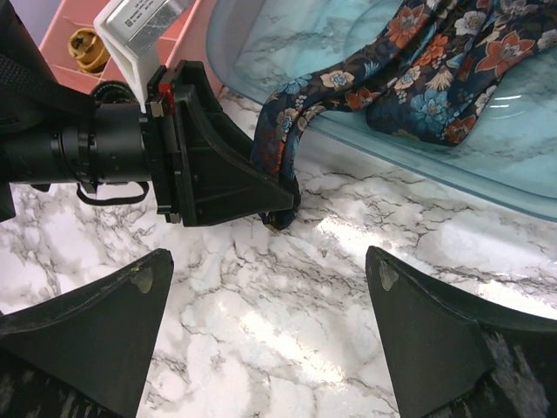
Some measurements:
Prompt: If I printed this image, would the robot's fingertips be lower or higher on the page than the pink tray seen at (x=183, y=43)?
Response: lower

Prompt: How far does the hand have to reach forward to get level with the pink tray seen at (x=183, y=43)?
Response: 23.7 centimetres

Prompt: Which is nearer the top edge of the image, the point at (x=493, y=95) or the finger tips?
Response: the point at (x=493, y=95)

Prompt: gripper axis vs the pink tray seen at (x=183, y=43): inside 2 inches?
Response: no

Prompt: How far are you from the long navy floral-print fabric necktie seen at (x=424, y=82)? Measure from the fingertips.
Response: 18.7 centimetres

